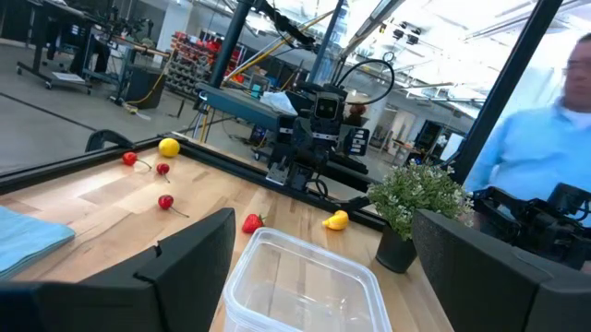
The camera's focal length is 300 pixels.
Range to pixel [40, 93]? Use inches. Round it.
115in.
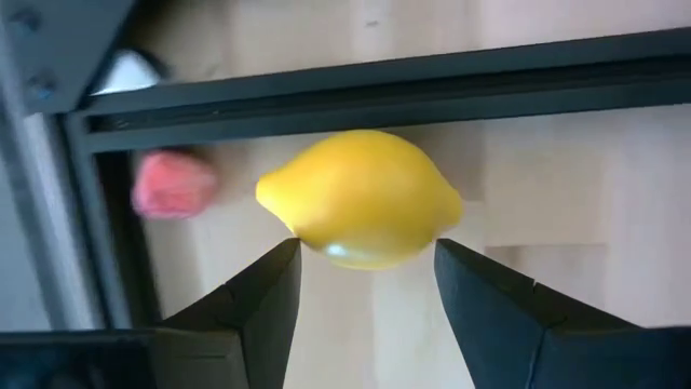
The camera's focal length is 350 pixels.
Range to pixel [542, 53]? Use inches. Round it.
4in.
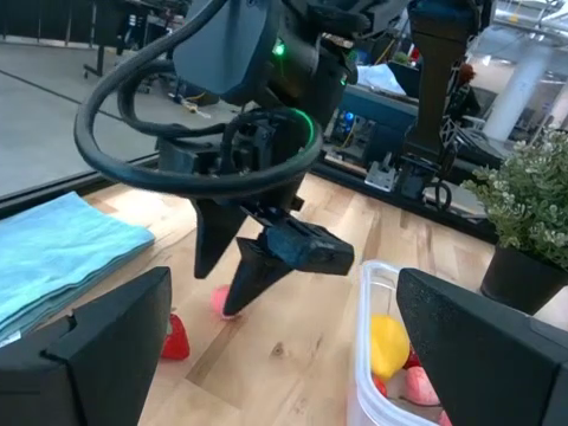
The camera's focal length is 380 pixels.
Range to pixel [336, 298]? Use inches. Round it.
16in.
